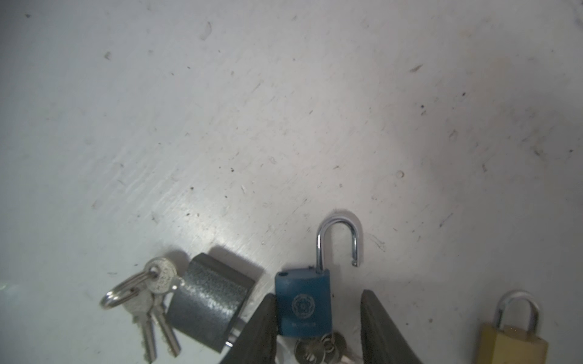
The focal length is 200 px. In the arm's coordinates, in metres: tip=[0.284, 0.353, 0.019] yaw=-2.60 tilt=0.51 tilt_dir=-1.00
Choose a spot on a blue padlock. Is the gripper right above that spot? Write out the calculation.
Blue padlock: at (304, 302)
Spot straight below the gripper: (311, 308)
Offset right in the picture ~ -0.003 m
Offset up in the picture ~ 0.007 m
Picture right, in the arm's axes = (cos(yaw), sin(yaw)) = (cos(-2.60), sin(-2.60)) = (-0.857, -0.516)
Picture up, in the arm's axes = (-sin(yaw), cos(yaw)) = (0.516, -0.857)
Move = offset right * picture right + offset up * picture up = -0.003 * (-0.857, -0.516) + 0.007 * (0.516, -0.857) = (0.006, -0.004) m
Target = tip + move = (0.284, 0.353) + (0.006, -0.004) = (0.290, 0.349) m
Length of the move = sqrt(0.006**2 + (-0.004)**2) = 0.007 m
Lined up (within 0.02 m)? 0.007 < 0.02, so yes
